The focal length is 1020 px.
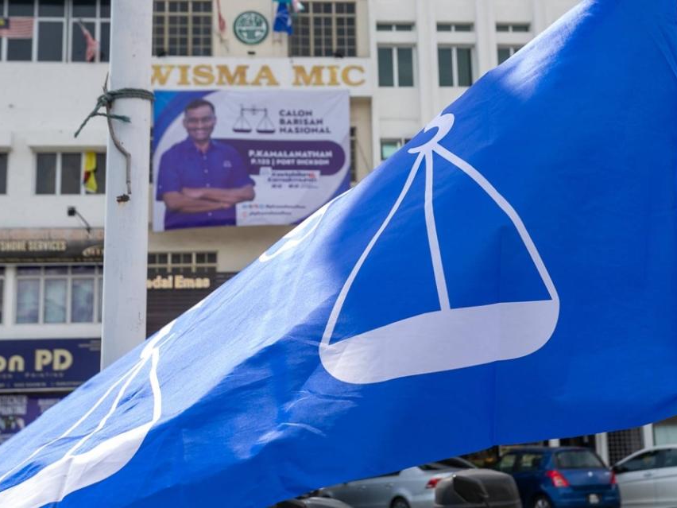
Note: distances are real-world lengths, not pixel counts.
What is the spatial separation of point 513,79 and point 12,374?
992 inches

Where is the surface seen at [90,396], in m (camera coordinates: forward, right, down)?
(4.14, -1.01, 0.58)

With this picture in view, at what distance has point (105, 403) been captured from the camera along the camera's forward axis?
382cm

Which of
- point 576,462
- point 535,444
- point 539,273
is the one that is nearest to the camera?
point 539,273

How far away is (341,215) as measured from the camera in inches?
144

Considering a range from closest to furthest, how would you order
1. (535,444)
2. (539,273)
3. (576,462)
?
(539,273) < (576,462) < (535,444)

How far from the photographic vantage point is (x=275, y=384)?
125 inches

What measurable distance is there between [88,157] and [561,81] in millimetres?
26355

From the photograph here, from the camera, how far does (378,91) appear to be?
29.6 metres

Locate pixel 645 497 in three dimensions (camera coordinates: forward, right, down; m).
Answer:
(19.10, 5.73, 4.54)

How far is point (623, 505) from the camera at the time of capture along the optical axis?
19535mm

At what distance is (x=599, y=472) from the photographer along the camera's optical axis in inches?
767

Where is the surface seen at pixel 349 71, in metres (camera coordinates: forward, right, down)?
(29.11, 0.31, -5.18)

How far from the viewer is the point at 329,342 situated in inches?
127

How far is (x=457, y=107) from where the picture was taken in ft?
11.8

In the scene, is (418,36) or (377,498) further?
(418,36)

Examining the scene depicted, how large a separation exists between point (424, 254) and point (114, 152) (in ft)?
9.60

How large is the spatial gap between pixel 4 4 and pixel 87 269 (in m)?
8.06

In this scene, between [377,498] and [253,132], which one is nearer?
[377,498]

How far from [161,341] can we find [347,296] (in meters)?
1.17

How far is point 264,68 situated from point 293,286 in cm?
2596

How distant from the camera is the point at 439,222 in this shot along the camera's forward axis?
11.0 ft
